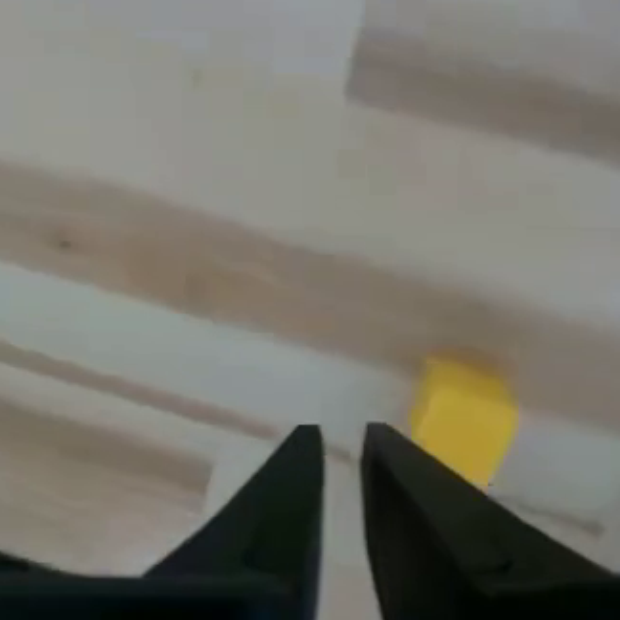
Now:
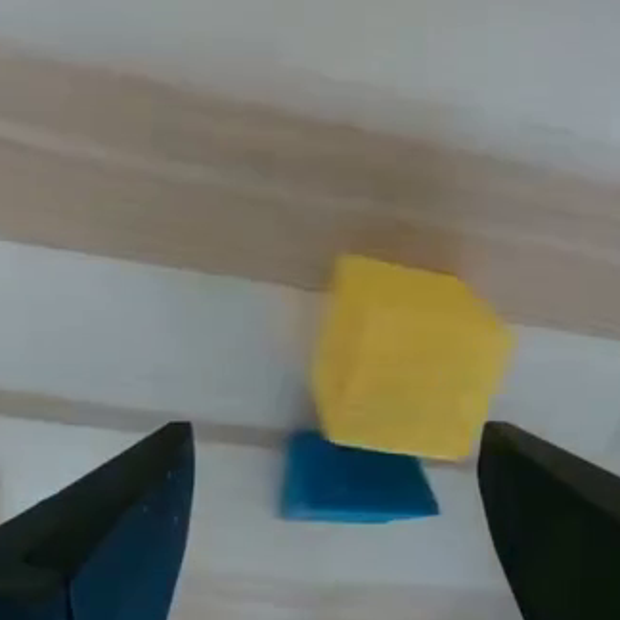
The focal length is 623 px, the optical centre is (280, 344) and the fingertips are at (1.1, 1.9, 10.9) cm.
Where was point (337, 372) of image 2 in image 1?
[414, 426]
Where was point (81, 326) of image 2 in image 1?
[282, 381]
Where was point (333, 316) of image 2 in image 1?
[418, 395]
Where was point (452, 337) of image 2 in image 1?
[482, 410]
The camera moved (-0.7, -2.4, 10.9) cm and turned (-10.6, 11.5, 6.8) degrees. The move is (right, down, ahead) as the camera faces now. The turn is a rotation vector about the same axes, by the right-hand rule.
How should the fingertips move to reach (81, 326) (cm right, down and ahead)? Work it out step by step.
Match in image 1: (282, 381)
Lens distortion: small
Corrected for the turn = (282, 381) rotated by (10.6, -11.5, -6.8) degrees = (152, 272)
Disparity in x = 152 - 81 = 71 px
Pixels from centre = 152 - 280 = -128 px
Depth = (focal length * move right - pixels from centre * move ahead) / disparity = (623 * (-0.7) - (-128) * 10.9) / 71 = (-436.1 - (-1395.2)) / 71 = 959.1 / 71 = 13.5 cm
Right of the camera = (x - centre x) * depth / focal length = (81 - 280) * 13.5 / 623 = -4.3 cm
Down from the camera = (y - centre y) * depth / focal length = (326 - 344) * 13.5 / 623 = -0.4 cm
From the fingertips = (right, down, depth) - fingertips = (-4.3, -0.4, 13.5) - (1.1, 1.9, 10.9) = (-5.4, -2.3, 2.6) cm
Between the fingers? no
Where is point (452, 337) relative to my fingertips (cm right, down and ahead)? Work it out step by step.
Match in image 1: (482, 410)
Lens distortion: small
Corrected for the turn = (482, 410) rotated by (10.6, -11.5, -6.8) degrees = (350, 278)
Disparity in x = 350 - 452 = -102 px
Pixels from centre = 350 - 280 = 70 px
Depth = (focal length * move right - pixels from centre * move ahead) / disparity = (623 * (-0.7) - 70 * 10.9) / (-102) = (-436.1 - 763) / (-102) = -1199.1 / (-102) = 11.8 cm
Right of the camera = (x - centre x) * depth / focal length = (452 - 280) * 11.8 / 623 = 3.3 cm
Down from the camera = (y - centre y) * depth / focal length = (337 - 344) * 11.8 / 623 = -0.1 cm
From the fingertips = (right, down, depth) - fingertips = (3.3, -0.1, 11.8) - (1.1, 1.9, 10.9) = (2.2, -2.0, 0.9) cm
Between the fingers? no
